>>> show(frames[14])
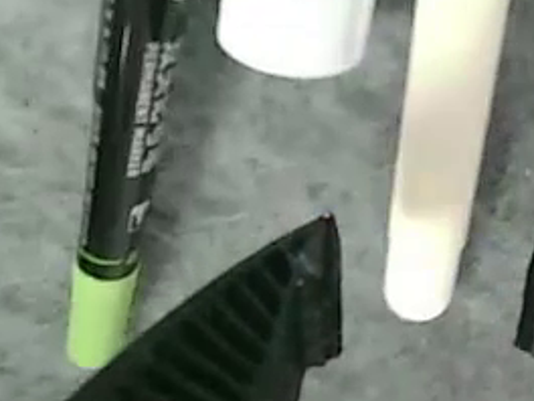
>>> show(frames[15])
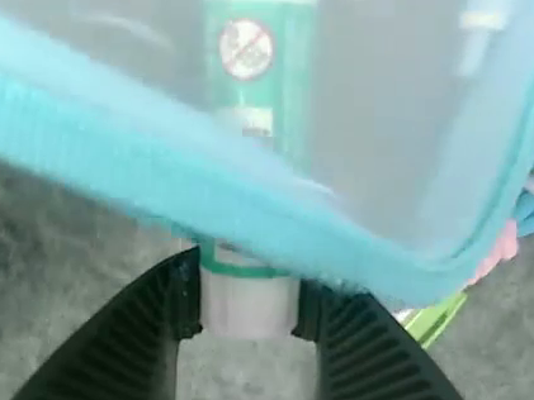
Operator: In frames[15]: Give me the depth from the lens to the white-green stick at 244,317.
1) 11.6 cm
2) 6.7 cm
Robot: 1
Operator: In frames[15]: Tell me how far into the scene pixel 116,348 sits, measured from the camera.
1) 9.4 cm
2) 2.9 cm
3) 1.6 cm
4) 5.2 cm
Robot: 1
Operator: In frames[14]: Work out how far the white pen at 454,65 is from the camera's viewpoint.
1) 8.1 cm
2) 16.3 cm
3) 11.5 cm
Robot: 3
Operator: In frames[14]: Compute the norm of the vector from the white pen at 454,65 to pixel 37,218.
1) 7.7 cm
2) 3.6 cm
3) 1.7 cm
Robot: 1
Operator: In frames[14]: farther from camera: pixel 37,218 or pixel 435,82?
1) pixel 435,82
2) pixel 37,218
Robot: 2
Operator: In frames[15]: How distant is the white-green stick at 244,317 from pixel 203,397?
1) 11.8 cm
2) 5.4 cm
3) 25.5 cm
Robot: 1
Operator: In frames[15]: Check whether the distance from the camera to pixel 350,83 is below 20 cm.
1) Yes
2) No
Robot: 1
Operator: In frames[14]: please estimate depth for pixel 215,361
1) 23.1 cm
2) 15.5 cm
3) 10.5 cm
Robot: 3
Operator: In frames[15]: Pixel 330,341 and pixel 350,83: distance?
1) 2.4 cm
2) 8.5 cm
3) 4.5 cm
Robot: 2
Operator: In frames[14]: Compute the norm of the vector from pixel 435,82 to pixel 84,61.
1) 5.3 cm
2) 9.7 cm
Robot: 1
